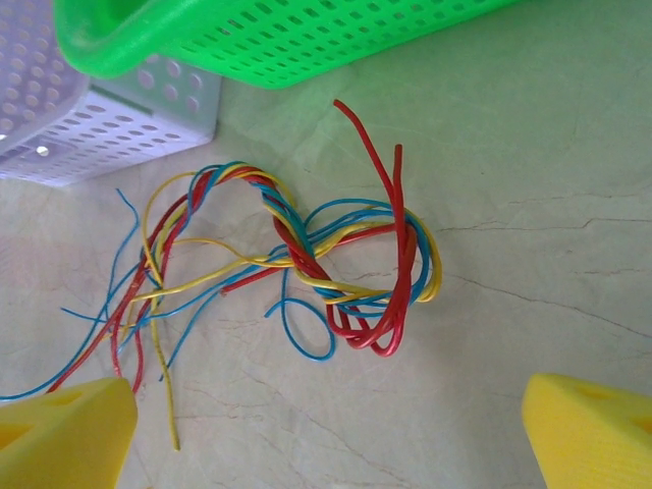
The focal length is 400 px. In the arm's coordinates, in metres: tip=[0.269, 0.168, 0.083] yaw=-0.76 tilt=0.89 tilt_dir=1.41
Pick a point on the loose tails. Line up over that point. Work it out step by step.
Loose tails: pixel (144, 307)
Spot straight below the gripper: (438, 375)
Gap right in the image: about -0.191 m
Gap up in the image: about 0.037 m
Image right, in the arm's axes = (cos(yaw), sin(yaw)) = (cos(-0.76), sin(-0.76)) = (0.725, -0.689)
Image up, in the arm's axes = (-sin(yaw), cos(yaw)) = (0.689, 0.725)
Move = gap right * image right + gap up * image up = -0.191 * (0.725, -0.689) + 0.037 * (0.689, 0.725) = (-0.113, 0.158) m
Goal = tip + move = (0.269, 0.168) + (-0.113, 0.158) = (0.156, 0.326) m
Length of the move = sqrt((-0.113)^2 + 0.158^2) = 0.194 m
Already lined up (within 0.02 m)? 0.194 >= 0.02, so no
